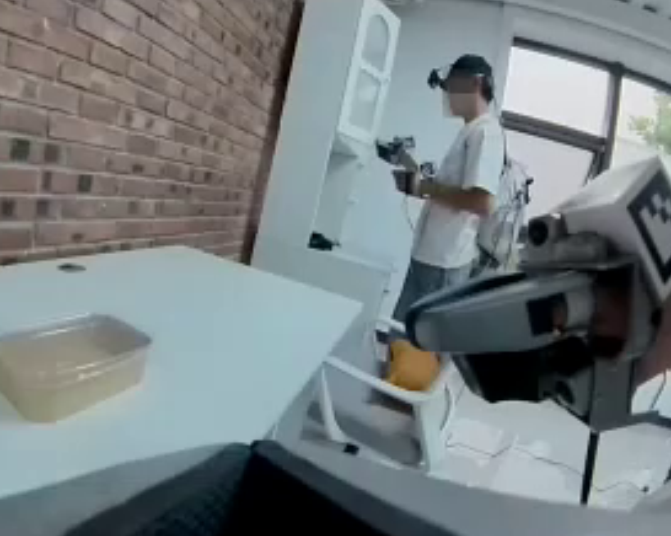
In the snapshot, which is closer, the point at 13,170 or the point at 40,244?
the point at 13,170

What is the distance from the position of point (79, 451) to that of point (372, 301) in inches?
53.75

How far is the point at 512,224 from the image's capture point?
1568 millimetres

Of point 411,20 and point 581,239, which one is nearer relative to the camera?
point 581,239

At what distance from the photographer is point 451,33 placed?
271.6 centimetres

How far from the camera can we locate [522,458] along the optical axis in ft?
6.59

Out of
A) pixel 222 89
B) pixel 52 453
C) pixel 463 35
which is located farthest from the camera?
pixel 463 35

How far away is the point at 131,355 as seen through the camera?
347mm

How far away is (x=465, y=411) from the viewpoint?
8.003 feet

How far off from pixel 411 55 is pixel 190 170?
241.1 centimetres

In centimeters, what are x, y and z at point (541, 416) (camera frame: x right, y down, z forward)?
(158.5, 109.7, 262.4)

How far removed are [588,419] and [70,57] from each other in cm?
96.4

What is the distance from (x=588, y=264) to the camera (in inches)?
7.98

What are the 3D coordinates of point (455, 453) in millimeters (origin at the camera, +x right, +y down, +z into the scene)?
(682, 1000, 1921)

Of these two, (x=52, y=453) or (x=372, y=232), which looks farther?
(x=372, y=232)

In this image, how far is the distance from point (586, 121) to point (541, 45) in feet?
2.33

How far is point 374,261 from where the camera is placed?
5.428 ft

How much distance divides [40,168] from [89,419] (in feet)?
1.97

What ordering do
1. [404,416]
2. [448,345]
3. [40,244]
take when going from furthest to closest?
[404,416], [40,244], [448,345]

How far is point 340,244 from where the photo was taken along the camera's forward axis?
1.78 m

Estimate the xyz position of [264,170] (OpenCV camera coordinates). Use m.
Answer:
(-0.336, -0.474, 1.738)

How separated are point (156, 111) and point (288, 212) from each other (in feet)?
2.60

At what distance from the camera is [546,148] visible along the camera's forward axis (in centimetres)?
287.8
